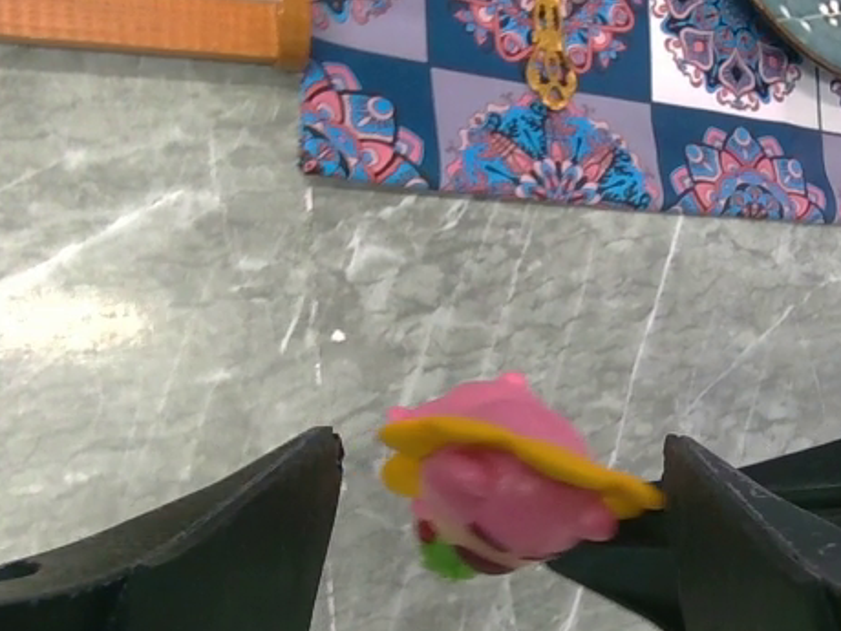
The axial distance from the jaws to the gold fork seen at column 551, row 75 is two hundred thirty-four millimetres.
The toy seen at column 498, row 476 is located nineteen millimetres from the end effector's fingertips.
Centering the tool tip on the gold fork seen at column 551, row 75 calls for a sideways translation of thirteen millimetres right.
